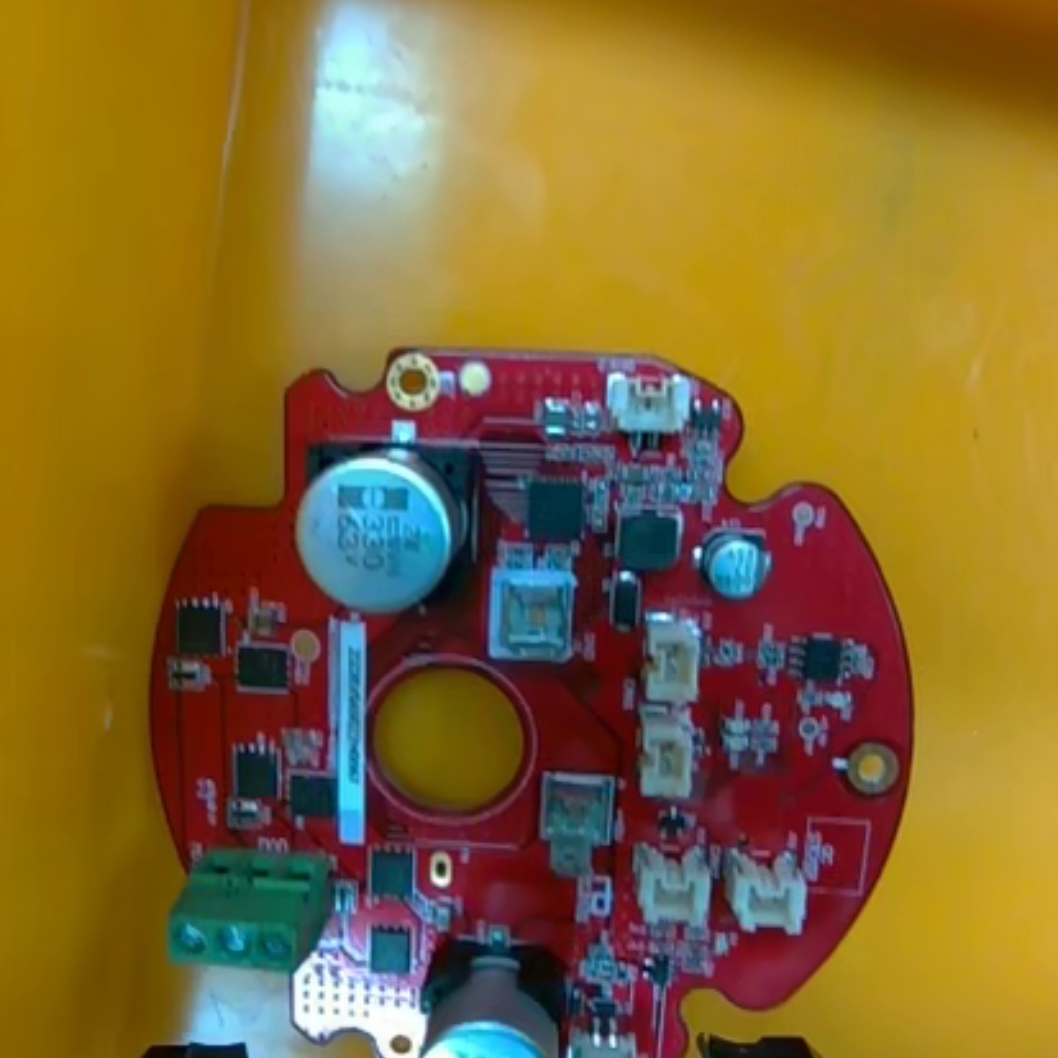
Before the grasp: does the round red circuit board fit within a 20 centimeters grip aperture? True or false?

True

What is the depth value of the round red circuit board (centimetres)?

12.0 centimeters

